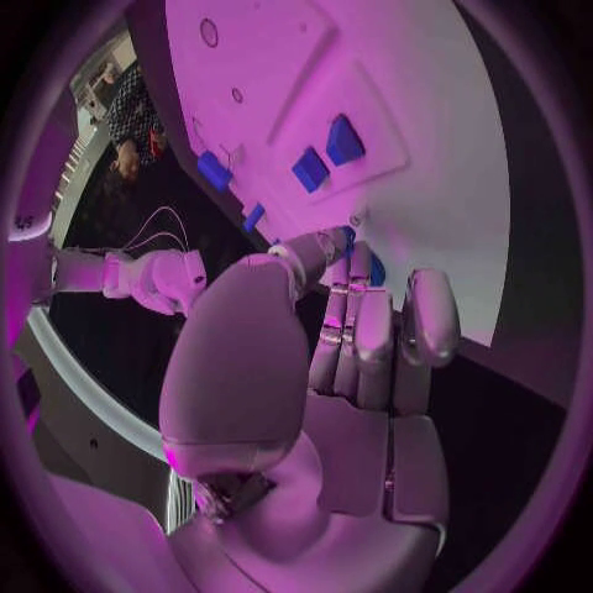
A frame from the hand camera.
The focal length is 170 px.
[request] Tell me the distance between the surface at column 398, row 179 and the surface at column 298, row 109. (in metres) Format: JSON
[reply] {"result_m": 0.076}
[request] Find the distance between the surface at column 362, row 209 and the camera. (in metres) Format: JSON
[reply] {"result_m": 0.125}
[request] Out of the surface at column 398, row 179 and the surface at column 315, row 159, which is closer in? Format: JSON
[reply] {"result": "surface at column 398, row 179"}
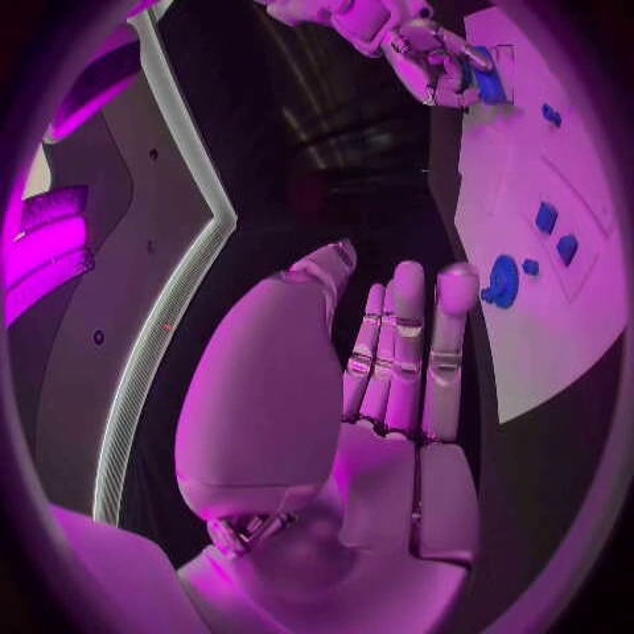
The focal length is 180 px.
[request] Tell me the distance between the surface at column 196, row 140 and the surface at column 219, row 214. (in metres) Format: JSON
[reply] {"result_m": 0.612}
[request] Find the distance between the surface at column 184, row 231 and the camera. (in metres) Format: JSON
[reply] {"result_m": 1.162}
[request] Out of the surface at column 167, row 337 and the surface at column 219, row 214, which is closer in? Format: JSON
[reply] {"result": "surface at column 167, row 337"}
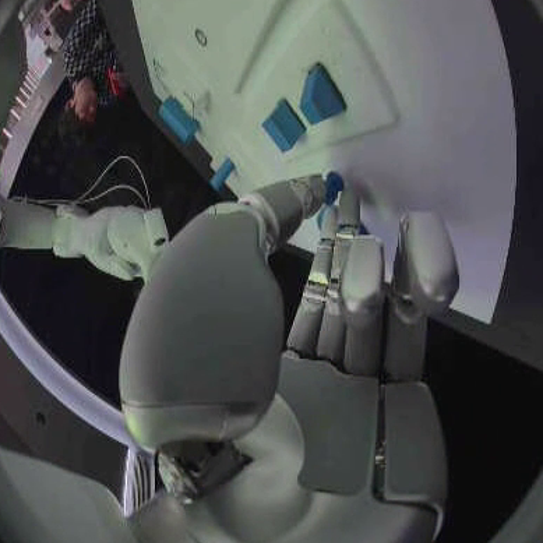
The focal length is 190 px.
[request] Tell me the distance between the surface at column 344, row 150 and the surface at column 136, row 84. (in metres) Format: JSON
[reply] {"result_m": 0.530}
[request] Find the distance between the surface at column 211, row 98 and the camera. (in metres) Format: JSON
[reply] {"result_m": 0.158}
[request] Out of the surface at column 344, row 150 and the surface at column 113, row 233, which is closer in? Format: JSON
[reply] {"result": "surface at column 344, row 150"}
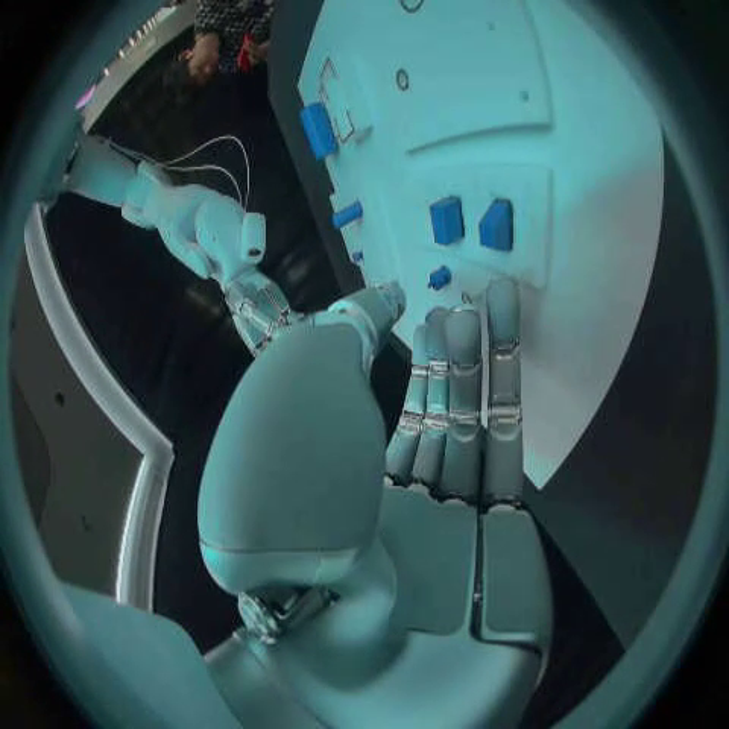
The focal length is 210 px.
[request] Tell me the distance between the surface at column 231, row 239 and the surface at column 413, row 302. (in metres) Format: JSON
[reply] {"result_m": 0.269}
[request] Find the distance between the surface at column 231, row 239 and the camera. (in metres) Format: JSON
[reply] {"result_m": 0.238}
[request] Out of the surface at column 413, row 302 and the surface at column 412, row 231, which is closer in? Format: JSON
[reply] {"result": "surface at column 412, row 231"}
